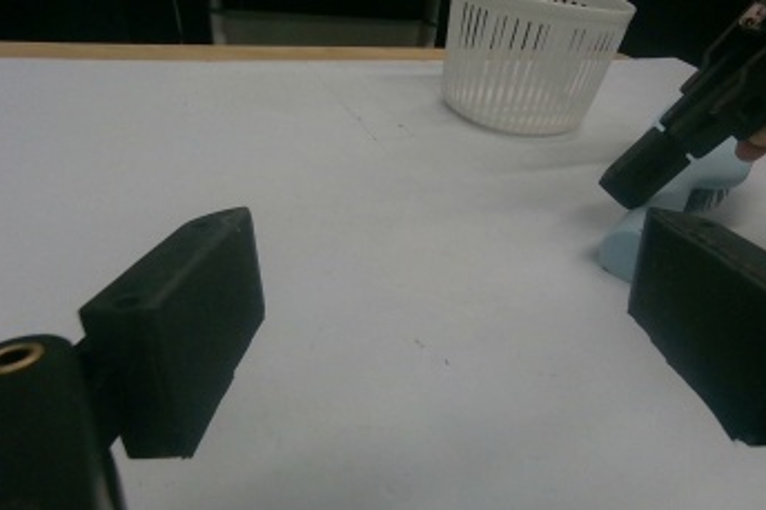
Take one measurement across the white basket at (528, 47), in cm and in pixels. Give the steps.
Physical size: about 12.1 cm
Opposite edges: (444, 66), (606, 66)
Size in the image = 606 - 444 = 162 px
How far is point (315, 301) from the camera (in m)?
0.204
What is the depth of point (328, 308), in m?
0.202
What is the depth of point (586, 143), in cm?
39.0
